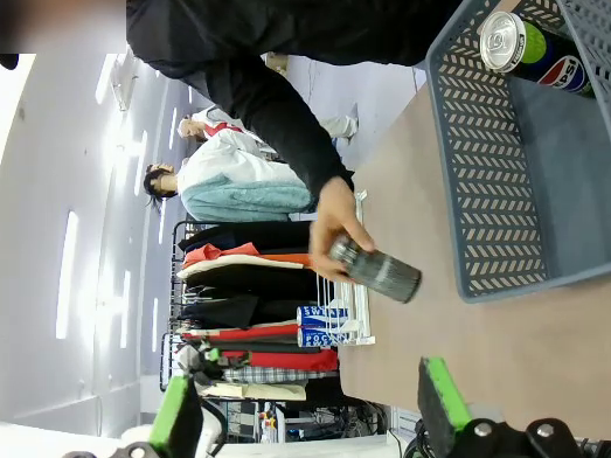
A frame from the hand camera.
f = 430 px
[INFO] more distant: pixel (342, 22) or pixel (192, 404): pixel (342, 22)
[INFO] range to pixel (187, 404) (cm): 12
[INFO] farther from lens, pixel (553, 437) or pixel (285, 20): pixel (285, 20)
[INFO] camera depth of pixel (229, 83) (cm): 67
